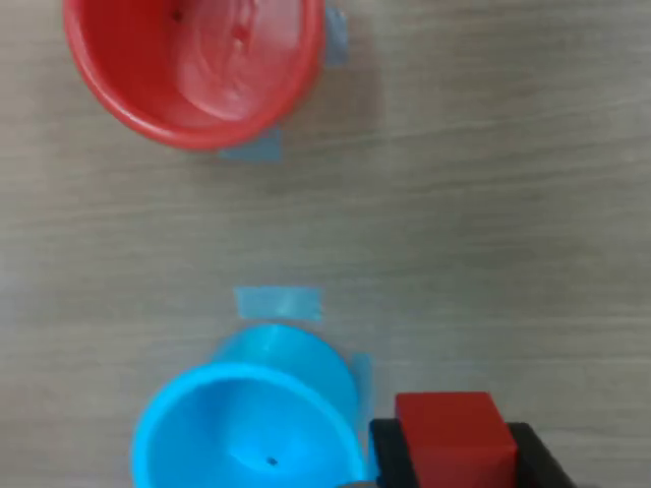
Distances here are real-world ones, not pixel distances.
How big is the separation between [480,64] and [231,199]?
0.441ft

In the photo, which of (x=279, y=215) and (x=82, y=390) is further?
(x=82, y=390)

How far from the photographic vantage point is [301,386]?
0.805 feet

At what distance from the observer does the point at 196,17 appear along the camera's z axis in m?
0.288

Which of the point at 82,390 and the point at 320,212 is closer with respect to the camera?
the point at 320,212

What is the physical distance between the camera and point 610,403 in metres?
0.309

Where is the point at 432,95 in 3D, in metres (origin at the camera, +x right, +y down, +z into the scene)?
(0.050, -0.070, 0.288)

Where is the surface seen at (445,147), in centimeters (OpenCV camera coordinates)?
(5.7, -4.6, 29.2)

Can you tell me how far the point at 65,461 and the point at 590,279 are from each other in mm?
301

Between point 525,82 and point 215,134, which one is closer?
point 215,134

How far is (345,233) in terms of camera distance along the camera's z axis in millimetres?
308

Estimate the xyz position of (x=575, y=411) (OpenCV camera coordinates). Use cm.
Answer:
(12.5, 8.2, 31.3)

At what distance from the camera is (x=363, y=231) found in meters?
0.307

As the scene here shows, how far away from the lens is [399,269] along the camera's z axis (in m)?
0.308

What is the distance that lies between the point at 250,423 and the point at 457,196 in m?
0.161

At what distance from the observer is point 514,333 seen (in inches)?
12.12

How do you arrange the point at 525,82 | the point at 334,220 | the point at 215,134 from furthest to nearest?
the point at 334,220
the point at 525,82
the point at 215,134

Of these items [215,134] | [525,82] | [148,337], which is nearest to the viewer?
[215,134]

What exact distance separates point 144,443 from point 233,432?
3.13 inches

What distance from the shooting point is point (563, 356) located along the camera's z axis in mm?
307

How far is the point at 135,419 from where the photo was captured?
348 millimetres

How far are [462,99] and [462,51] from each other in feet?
0.068
